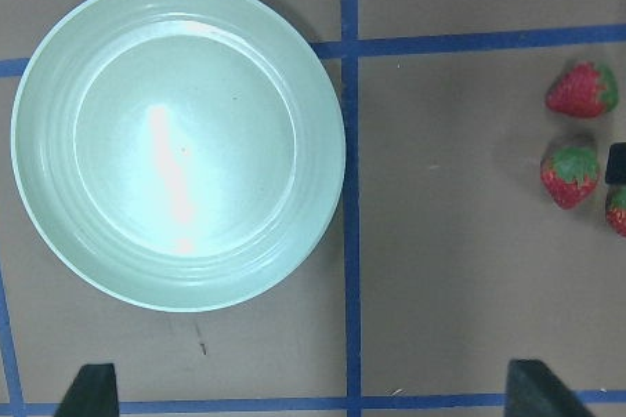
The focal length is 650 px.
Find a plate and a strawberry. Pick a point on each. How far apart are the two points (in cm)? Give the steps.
Plate: pixel (177, 136), depth ≈ 39.1 cm
Strawberry: pixel (586, 90), depth ≈ 36.1 cm
Offset across the image ≈ 23.4 cm
Depth offset = 39.1 - 36.1 = 3.0 cm
Straight-line distance = √(offset across the image² + depth offset²) = √(23.4² + 3.0²) = 23.6 cm
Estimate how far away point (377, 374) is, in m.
0.437
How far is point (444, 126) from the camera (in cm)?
38.9
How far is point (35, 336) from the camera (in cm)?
44.1
